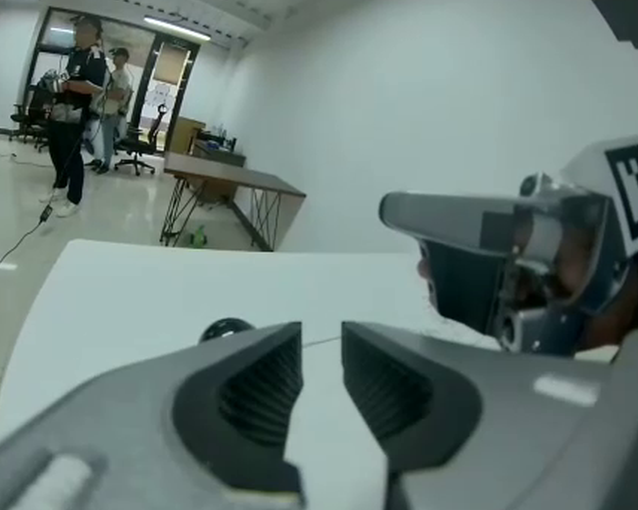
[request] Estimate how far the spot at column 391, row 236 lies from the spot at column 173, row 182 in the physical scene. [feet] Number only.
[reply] 10.8
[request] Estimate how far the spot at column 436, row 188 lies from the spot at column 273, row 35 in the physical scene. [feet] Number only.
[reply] 11.2
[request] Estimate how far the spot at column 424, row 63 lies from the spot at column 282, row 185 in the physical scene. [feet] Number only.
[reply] 4.3
